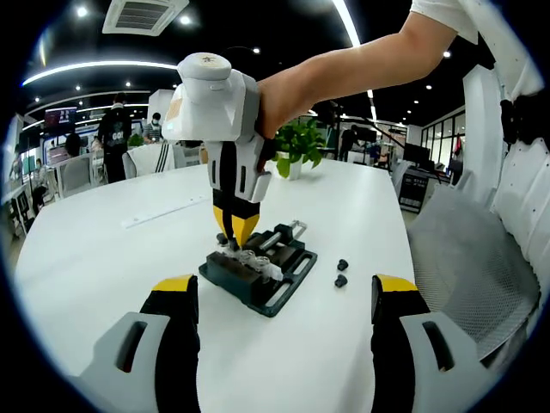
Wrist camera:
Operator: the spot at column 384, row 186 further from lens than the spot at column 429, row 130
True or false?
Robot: false
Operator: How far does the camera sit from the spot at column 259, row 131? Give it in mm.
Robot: about 164 millimeters
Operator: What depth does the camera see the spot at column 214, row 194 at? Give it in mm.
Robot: about 215 millimeters
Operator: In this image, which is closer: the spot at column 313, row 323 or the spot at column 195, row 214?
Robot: the spot at column 313, row 323
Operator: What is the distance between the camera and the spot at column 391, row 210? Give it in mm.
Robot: about 556 millimeters
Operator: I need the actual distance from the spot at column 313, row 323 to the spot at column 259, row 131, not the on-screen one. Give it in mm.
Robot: about 220 millimeters
